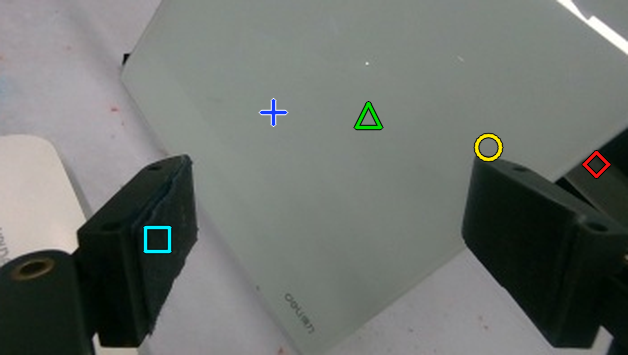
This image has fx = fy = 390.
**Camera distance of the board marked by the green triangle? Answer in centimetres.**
Looks like 17.2 cm.

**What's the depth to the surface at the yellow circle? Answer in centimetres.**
I'd estimate 15.0 cm.

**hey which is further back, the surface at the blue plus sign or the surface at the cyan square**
The farther one is the surface at the blue plus sign.

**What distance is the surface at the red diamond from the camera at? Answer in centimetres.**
Approximately 132.7 cm.

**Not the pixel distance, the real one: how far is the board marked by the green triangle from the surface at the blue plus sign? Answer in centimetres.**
Roughly 5.1 cm in a straight line.

